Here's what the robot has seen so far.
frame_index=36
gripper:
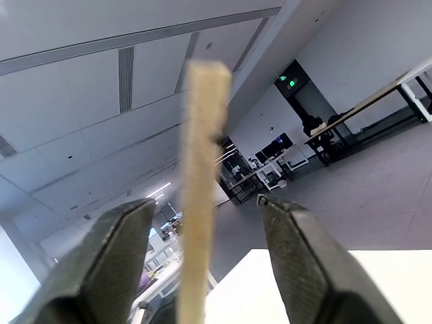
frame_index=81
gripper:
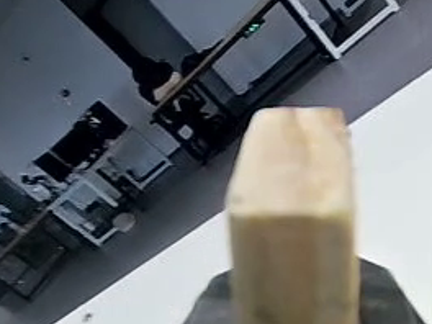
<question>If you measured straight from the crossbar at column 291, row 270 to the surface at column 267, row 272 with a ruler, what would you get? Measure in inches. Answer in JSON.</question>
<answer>{"result_in": 0.1}</answer>
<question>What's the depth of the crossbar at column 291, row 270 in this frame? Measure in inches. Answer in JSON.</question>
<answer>{"result_in": 2.2}</answer>
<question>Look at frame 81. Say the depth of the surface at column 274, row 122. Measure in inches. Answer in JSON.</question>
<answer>{"result_in": 2.8}</answer>
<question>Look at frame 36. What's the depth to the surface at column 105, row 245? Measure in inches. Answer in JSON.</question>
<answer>{"result_in": 2.4}</answer>
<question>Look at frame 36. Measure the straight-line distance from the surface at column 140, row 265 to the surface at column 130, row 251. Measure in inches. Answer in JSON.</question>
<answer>{"result_in": 0.5}</answer>
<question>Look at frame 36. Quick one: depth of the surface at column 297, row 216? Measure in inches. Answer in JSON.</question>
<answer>{"result_in": 2.7}</answer>
